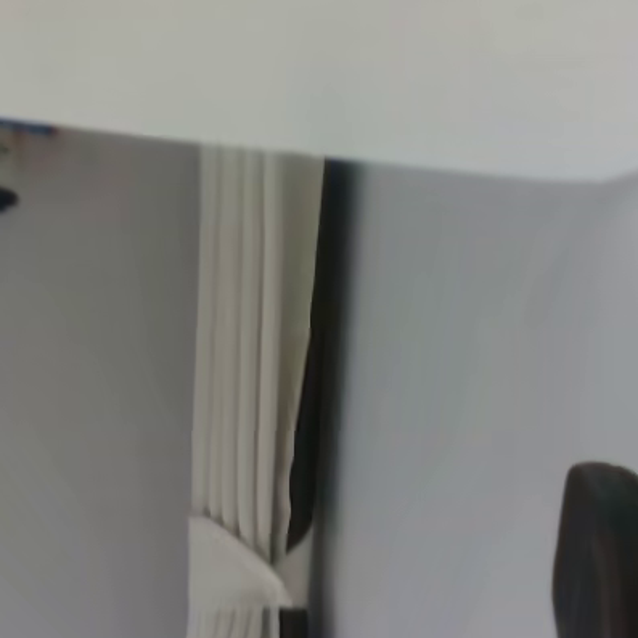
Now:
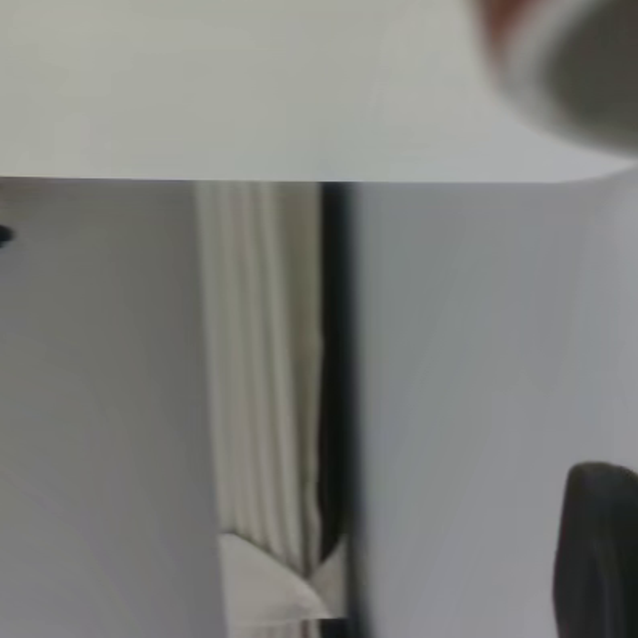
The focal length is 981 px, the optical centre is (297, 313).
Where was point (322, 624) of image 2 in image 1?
[282, 612]
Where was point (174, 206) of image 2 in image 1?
[178, 190]
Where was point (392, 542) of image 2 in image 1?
[361, 534]
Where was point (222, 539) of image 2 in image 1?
[191, 521]
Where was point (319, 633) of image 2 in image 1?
[278, 622]
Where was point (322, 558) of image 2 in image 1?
[289, 546]
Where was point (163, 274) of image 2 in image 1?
[161, 255]
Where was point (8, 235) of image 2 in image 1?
[12, 199]
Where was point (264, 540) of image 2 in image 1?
[234, 524]
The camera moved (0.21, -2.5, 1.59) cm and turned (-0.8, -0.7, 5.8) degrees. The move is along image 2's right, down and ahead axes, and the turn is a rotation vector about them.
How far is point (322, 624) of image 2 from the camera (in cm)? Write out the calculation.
Same point in image 1: (282, 612)
Lens distortion: small
With the camera's turn undone = (282, 612) rotated by (0.8, 0.7, -5.8) degrees = (323, 597)
Shift in y = 597 - 624 = -27 px
Pixels from centre = 597 - 313 = 284 px
Depth = (focal length * move down - pixels from centre * move ahead) / shift = (981 * (-2.5) - 284 * 1.59) / (-27) = (-2452.5 - 451.56) / (-27) = -2904.06 / (-27) = 107.6 cm
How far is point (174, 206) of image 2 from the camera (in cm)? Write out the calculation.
Same point in image 1: (178, 190)
Lens distortion: small
With the camera's turn undone = (178, 190) rotated by (0.8, 0.7, -5.8) degrees = (177, 188)
Shift in y = 188 - 206 = -18 px
Pixels from centre = 188 - 313 = -125 px
Depth = (focal length * move down - pixels from centre * move ahead) / shift = (981 * (-2.5) - (-125) * 1.59) / (-18) = (-2452.5 - (-198.75)) / (-18) = -2253.75 / (-18) = 125.2 cm
